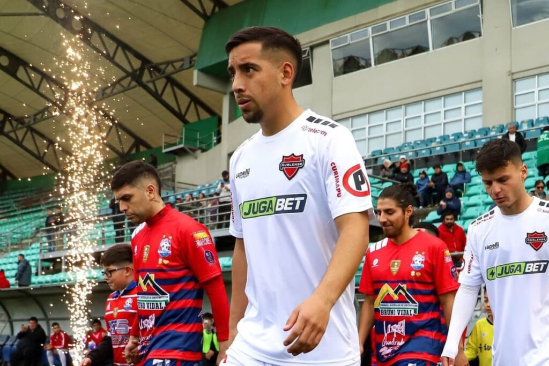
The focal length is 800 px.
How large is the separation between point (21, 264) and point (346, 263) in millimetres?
26201

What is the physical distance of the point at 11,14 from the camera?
33.8 m

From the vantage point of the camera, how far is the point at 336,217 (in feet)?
10.8

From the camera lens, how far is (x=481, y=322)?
8.47 meters

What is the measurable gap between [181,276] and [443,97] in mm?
21772

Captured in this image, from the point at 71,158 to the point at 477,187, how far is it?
116ft

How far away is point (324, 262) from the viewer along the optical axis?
3.48 metres

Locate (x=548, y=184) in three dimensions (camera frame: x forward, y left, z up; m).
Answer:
(14.80, -5.06, -0.03)

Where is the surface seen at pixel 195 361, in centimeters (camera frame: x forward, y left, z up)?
(576, 57, -128)

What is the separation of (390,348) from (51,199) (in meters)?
40.3

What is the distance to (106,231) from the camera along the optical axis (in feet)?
88.2

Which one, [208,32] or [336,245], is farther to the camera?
[208,32]

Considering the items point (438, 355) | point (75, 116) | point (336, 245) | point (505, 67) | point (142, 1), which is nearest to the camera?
point (336, 245)

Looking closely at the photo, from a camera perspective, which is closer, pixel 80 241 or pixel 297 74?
pixel 297 74

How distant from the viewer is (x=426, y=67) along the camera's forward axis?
2694 cm

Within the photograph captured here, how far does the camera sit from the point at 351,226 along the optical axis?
126 inches

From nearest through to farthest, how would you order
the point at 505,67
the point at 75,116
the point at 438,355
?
the point at 438,355 → the point at 505,67 → the point at 75,116

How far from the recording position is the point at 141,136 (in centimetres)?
4350

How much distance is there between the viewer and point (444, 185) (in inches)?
727

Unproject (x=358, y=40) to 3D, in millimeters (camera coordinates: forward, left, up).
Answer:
(29109, -3041, 5170)

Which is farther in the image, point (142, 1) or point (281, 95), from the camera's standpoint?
point (142, 1)

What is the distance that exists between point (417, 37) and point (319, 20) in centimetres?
447

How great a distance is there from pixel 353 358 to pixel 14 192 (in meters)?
50.0
